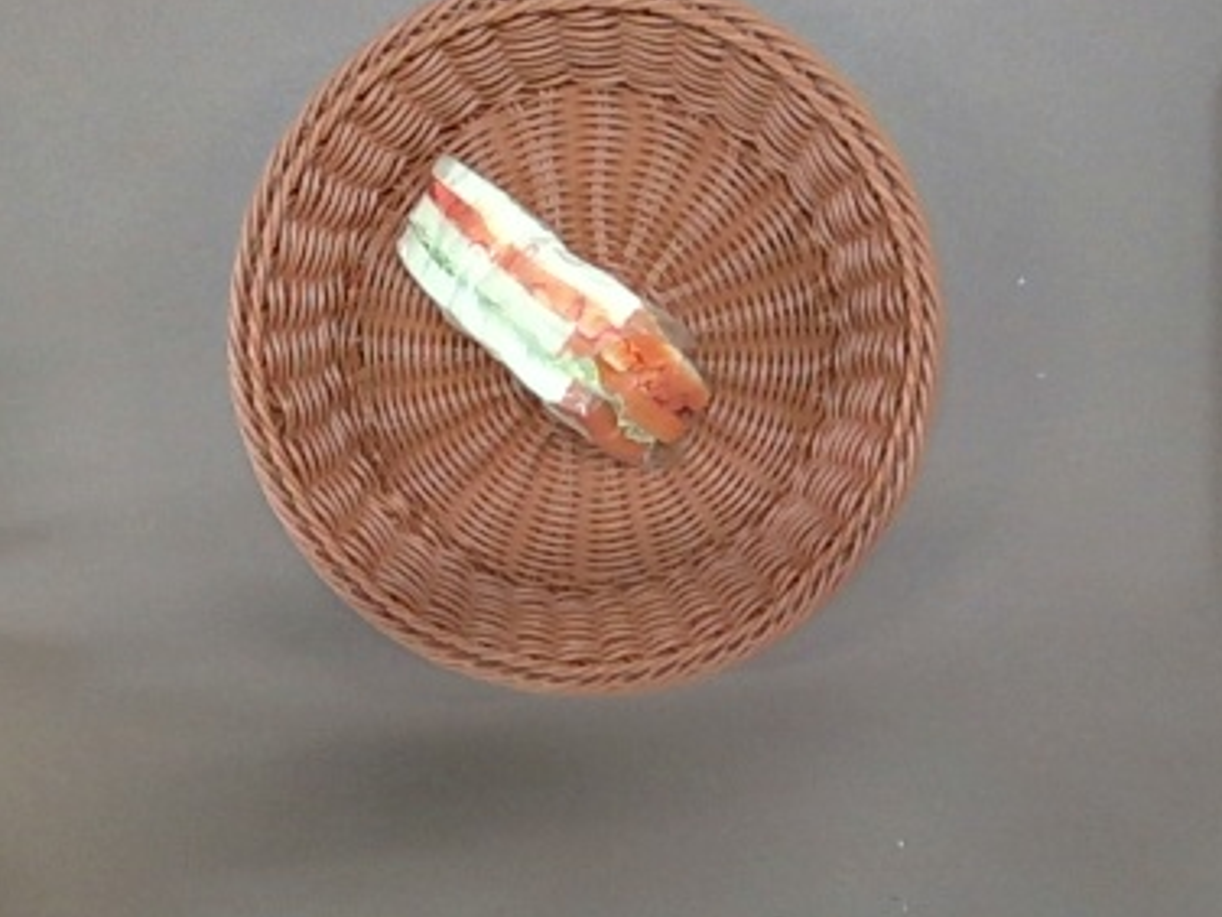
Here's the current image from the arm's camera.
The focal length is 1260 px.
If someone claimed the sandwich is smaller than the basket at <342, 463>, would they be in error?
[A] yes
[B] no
B
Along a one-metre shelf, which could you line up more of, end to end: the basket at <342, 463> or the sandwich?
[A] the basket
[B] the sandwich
B
